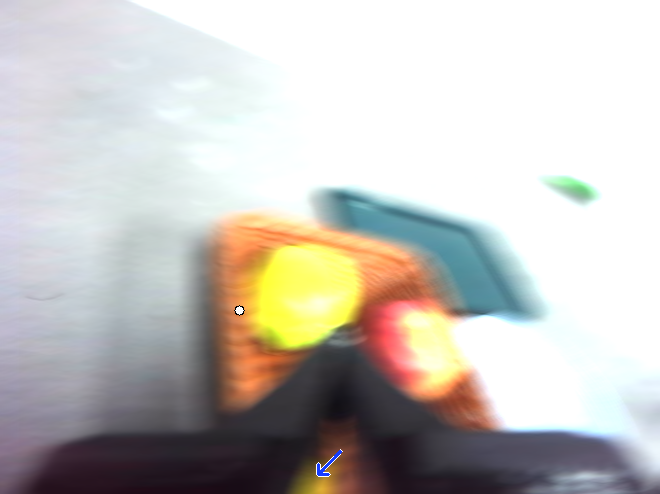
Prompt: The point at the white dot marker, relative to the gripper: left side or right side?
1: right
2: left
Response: 2

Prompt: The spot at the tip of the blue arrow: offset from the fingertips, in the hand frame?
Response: Left 0.004 m / down 0.006 m / back 0.041 m

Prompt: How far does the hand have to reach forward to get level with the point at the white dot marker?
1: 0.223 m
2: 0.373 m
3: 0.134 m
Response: 3

